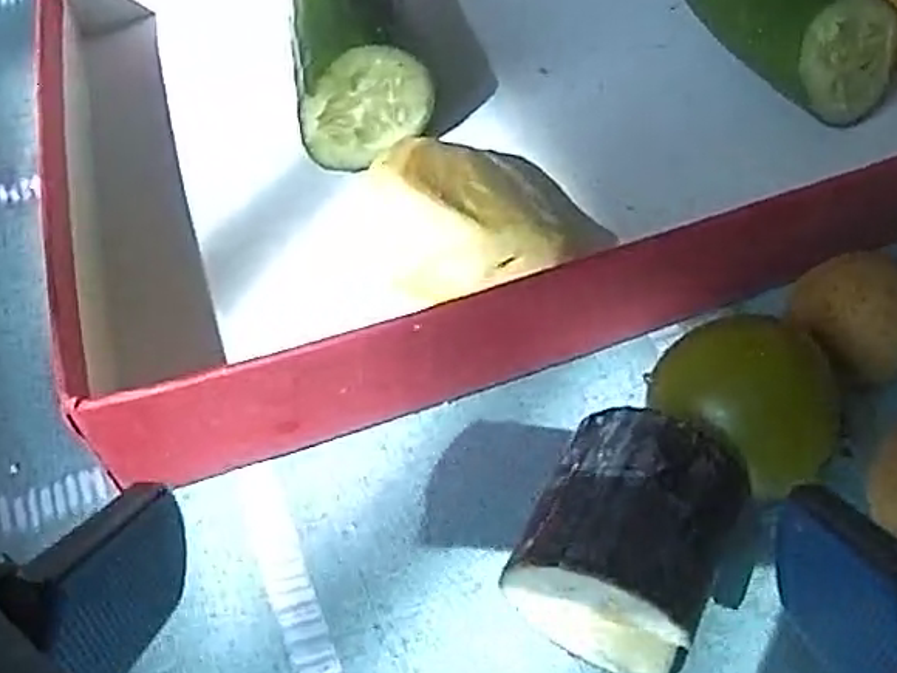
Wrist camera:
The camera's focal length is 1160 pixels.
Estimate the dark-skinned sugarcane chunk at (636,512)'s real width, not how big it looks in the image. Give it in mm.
Maybe 31 millimetres.
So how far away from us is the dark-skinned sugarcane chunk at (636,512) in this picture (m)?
0.177 metres.
